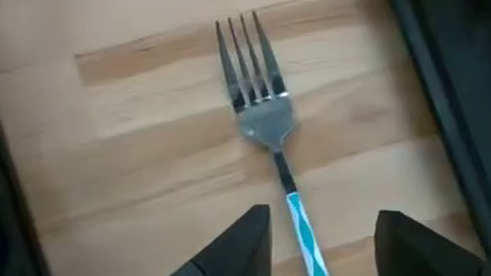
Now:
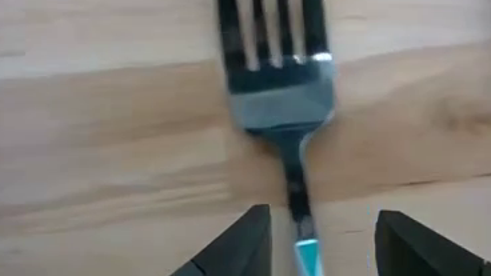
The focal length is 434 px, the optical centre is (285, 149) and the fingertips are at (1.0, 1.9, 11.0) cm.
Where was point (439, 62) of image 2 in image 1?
[347, 86]
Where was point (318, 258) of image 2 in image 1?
[300, 203]
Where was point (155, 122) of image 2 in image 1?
[200, 142]
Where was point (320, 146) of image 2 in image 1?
[291, 141]
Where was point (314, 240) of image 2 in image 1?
[296, 192]
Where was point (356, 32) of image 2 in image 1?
[299, 79]
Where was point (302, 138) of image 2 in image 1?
[280, 138]
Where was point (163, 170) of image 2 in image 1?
[208, 168]
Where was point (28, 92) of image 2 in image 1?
[135, 137]
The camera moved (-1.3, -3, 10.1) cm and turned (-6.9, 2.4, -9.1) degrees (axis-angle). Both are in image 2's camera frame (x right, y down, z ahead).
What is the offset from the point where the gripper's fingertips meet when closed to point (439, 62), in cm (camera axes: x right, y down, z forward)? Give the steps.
In image 1: (347, 86)
Lens distortion: small
Corrected for the turn = (347, 86) rotated by (6.9, -2.4, 9.1) degrees = (343, 42)
Disparity in x = 343 - 439 = -96 px
Pixels from centre = 343 - 285 = 58 px
Depth = (focal length · move right - pixels from centre · move ahead) / disparity = (434 · (-1.3) - 58 · 10.1) / (-96) = (-564.2 - 585.8) / (-96) = -1150 / (-96) = 12.0 cm
Right of the camera = (x - centre x) · depth / focal length = (439 - 285) · 12.0 / 434 = 4.3 cm
Down from the camera = (y - centre y) · depth / focal length = (62 - 149) · 12.0 / 434 = -2.4 cm
Offset = (right, down, depth) - fingertips = (4.3, -2.4, 12.0) - (1.0, 1.9, 11.0) = (3.3, -4.3, 1.0) cm
Is that point where the fingertips would close? no
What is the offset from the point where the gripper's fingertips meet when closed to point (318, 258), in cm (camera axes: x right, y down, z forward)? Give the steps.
In image 1: (300, 203)
Lens distortion: small
Corrected for the turn = (300, 203) rotated by (6.9, -2.4, 9.1) degrees = (277, 151)
Disparity in y = 151 - 258 = -107 px
Pixels from centre = 151 - 149 = 2 px
Depth = (focal length · move down - pixels from centre · move ahead) / disparity = (434 · (-3) - 2 · 10.1) / (-107) = (-1302 - 20.2) / (-107) = -1322.2 / (-107) = 12.4 cm
Right of the camera = (x - centre x) · depth / focal length = (318 - 285) · 12.4 / 434 = 0.9 cm
Down from the camera = (y - centre y) · depth / focal length = (258 - 149) · 12.4 / 434 = 3.1 cm
Offset = (right, down, depth) - fingertips = (0.9, 3.1, 12.4) - (1.0, 1.9, 11.0) = (-0.1, 1.2, 1.4) cm
Is that point where the fingertips would close? maybe
